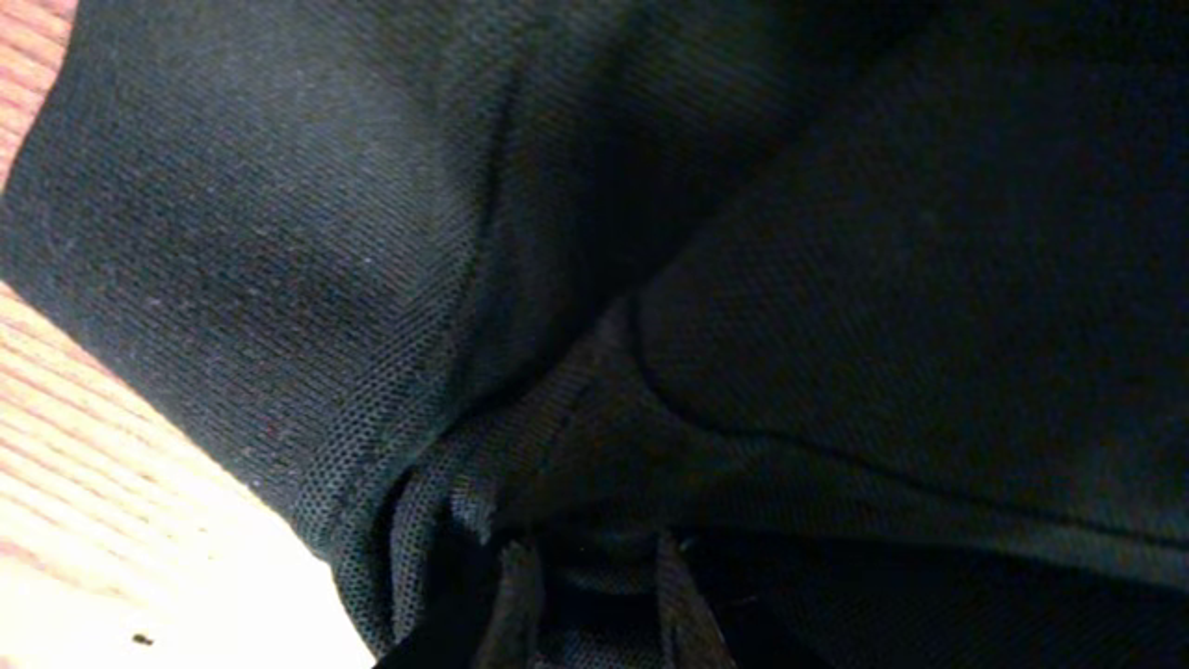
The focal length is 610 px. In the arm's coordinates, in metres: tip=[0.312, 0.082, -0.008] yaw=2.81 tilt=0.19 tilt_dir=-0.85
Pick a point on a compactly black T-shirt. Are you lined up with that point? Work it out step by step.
Compactly black T-shirt: pixel (654, 303)
Going straight down, the gripper lands at: (595, 533)
Gap right in the picture ≈ 0.008 m
Gap up in the picture ≈ 0.039 m
Picture right, in the arm's axes = (cos(yaw), sin(yaw)) = (cos(2.81), sin(2.81)) = (-0.946, 0.326)
Picture up, in the arm's axes = (-sin(yaw), cos(yaw)) = (-0.326, -0.946)
Move = gap right * picture right + gap up * picture up = 0.008 * (-0.946, 0.326) + 0.039 * (-0.326, -0.946) = (-0.020, -0.034) m
Goal = tip + move = (0.312, 0.082) + (-0.020, -0.034) = (0.292, 0.048) m
Distance to move = sqrt((-0.020)^2 + (-0.034)^2) = 0.039 m
Lined up (within 0.02 m)? 0.039 >= 0.02, so no
